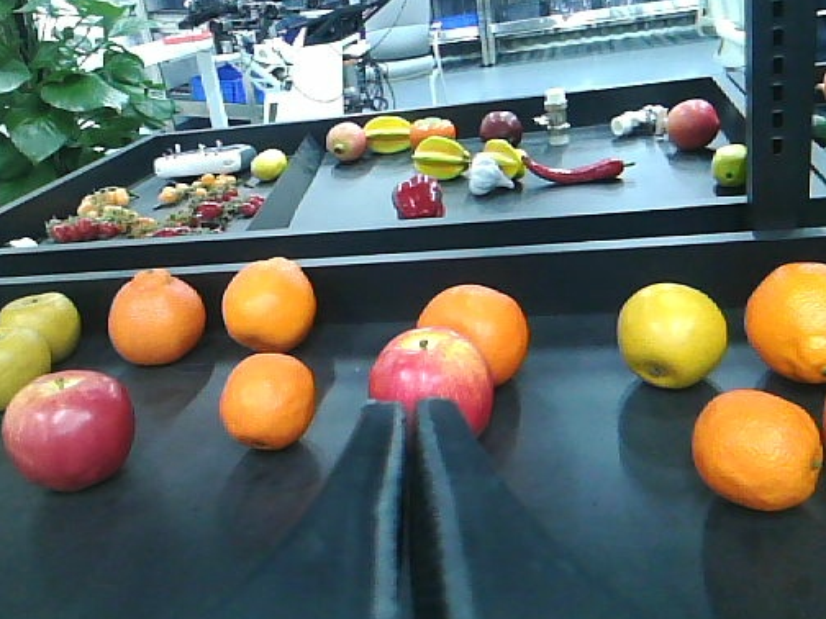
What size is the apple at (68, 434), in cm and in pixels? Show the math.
True size ≈ 9.3 cm
Edge pixels: (68, 370), (68, 490)
Size in the image = 490 − 370 = 120 px
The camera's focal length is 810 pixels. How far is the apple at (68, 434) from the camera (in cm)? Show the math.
Depth = focal length × true size ÷ size in the image = 810 × 9.3 ÷ 120 = 62.8 cm
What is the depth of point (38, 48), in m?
2.493
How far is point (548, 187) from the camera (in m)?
1.254
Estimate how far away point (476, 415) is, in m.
0.604
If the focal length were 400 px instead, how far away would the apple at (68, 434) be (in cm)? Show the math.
Depth = focal length × true size ÷ size in the image = 400 × 9.3 ÷ 120 = 31.0 cm
